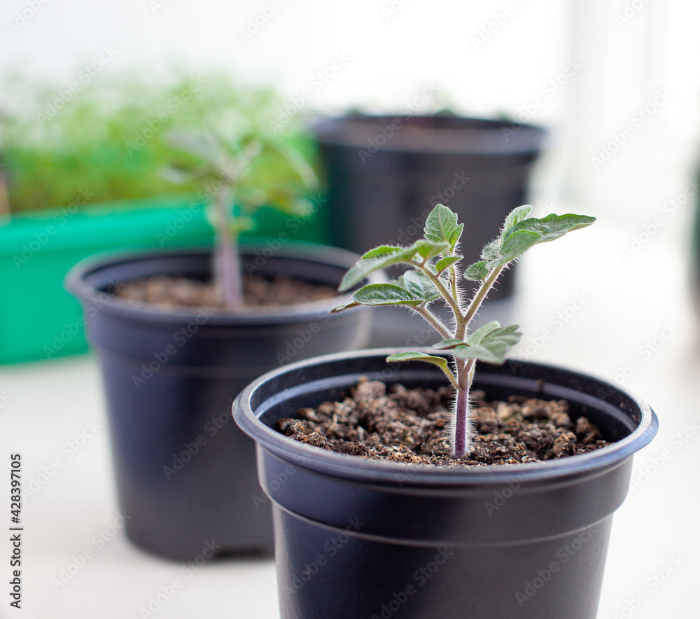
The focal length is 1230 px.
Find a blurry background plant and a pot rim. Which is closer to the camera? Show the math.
Blurry background plant: pixel (241, 184), depth ≈ 49.2 cm
Pot rim: pixel (428, 470), depth ≈ 30.4 cm
Depths: 30.4 < 49.2
Answer: pot rim
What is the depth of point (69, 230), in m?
0.61
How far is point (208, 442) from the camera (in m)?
0.42
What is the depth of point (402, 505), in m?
0.31
